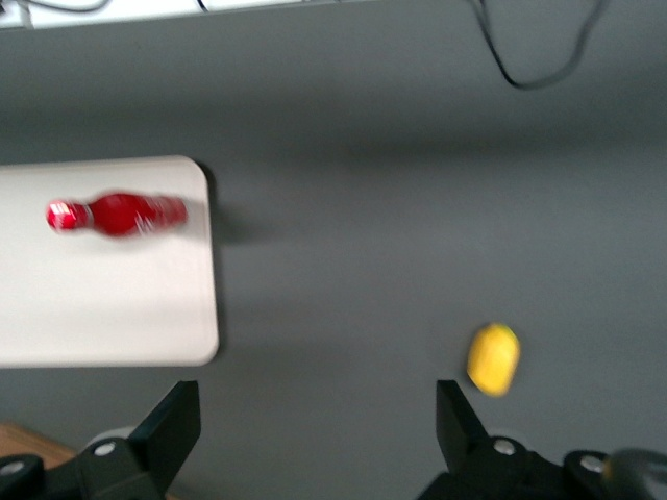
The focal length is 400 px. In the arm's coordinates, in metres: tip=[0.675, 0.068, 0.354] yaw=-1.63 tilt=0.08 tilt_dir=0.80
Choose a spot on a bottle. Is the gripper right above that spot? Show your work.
Bottle: pixel (119, 214)
Spot straight below the gripper: (348, 271)
Error right in the image ≈ -0.216 m
Error up in the image ≈ 0.073 m
Image right, in the arm's axes = (cos(yaw), sin(yaw)) = (cos(-1.63), sin(-1.63)) = (-0.059, -0.998)
Image up, in the arm's axes = (-sin(yaw), cos(yaw)) = (0.998, -0.059)
Move = error right · image right + error up · image up = -0.216 · (-0.059, -0.998) + 0.073 · (0.998, -0.059) = (0.086, 0.211) m
Target = tip + move = (0.675, 0.068) + (0.086, 0.211) = (0.761, 0.279) m
Length of the move = √(0.086² + 0.211²) = 0.228 m
Lined up (within 0.02 m)? 0.228 ≥ 0.02, so no
